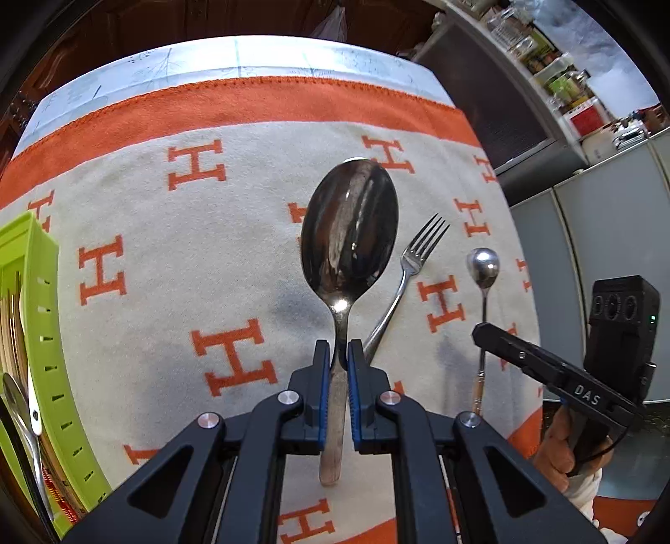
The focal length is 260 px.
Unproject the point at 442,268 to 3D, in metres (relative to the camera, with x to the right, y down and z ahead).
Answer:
(0.101, -0.014, 0.224)

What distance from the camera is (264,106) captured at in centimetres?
19.6

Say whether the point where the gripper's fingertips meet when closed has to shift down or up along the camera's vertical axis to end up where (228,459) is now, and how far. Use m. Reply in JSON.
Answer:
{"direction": "down", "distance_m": 0.016}

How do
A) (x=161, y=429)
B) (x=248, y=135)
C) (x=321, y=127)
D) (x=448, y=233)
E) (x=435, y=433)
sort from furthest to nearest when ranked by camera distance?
(x=448, y=233), (x=321, y=127), (x=248, y=135), (x=161, y=429), (x=435, y=433)

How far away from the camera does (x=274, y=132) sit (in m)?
0.194

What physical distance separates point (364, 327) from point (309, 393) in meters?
0.112

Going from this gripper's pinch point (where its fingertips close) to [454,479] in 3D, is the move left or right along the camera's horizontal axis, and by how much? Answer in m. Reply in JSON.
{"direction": "right", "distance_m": 0.035}

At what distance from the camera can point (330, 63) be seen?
0.794 feet

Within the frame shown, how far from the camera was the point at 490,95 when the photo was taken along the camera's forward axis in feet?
1.538

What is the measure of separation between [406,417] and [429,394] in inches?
6.11

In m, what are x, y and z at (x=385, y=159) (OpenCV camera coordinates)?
(0.051, -0.120, 0.226)

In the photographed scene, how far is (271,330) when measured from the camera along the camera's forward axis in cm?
16.7

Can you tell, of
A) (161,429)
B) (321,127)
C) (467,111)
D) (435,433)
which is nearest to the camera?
(435,433)

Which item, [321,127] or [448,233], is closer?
[321,127]

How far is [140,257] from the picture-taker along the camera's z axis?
5.68 inches

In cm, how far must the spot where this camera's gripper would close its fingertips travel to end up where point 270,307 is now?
6.1

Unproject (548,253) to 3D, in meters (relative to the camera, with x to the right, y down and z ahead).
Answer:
(0.526, -0.073, 0.463)

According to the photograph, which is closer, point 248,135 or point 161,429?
point 161,429

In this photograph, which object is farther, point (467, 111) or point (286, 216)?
point (467, 111)

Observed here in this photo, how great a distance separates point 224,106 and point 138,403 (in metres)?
0.258

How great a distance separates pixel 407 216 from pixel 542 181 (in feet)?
1.845

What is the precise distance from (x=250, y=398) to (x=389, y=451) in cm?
11.8

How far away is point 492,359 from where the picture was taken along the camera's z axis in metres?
0.228

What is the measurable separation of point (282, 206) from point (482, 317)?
0.661 ft

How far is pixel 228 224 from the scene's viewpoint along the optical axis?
6.66 inches

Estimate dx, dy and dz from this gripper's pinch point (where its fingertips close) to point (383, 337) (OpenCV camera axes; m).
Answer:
(0.039, 0.006, 0.061)

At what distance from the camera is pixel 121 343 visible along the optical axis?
130mm
